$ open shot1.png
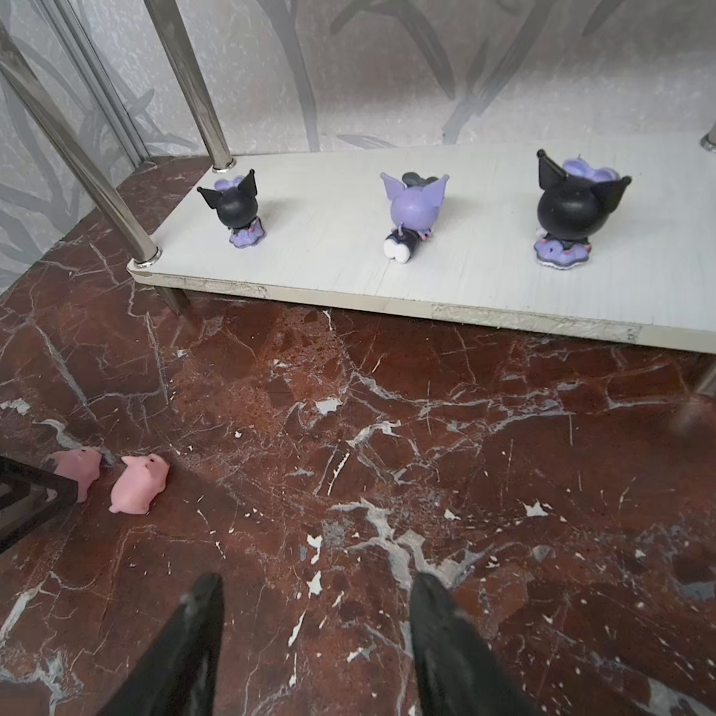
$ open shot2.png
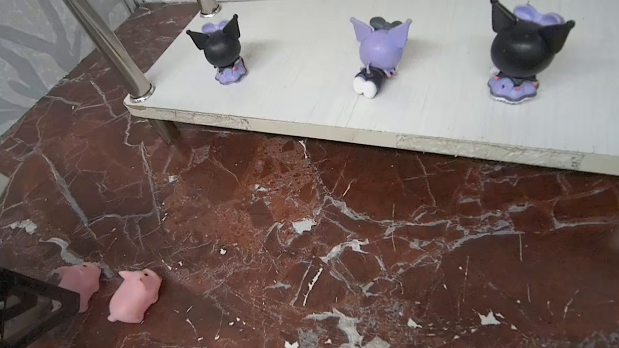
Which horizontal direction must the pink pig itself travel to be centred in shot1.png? Right
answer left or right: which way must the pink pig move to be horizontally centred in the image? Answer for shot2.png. Right
